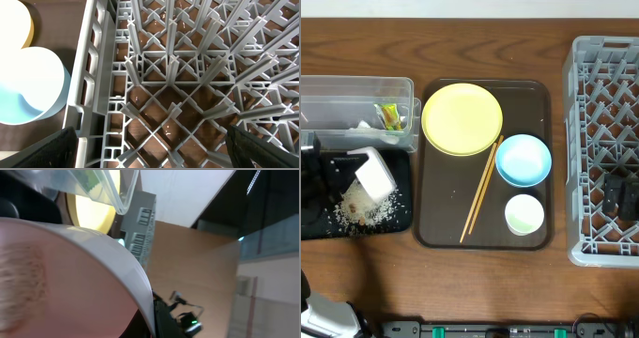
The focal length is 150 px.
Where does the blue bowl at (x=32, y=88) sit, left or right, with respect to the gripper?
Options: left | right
left
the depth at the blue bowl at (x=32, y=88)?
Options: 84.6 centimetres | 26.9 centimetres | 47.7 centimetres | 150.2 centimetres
26.9 centimetres
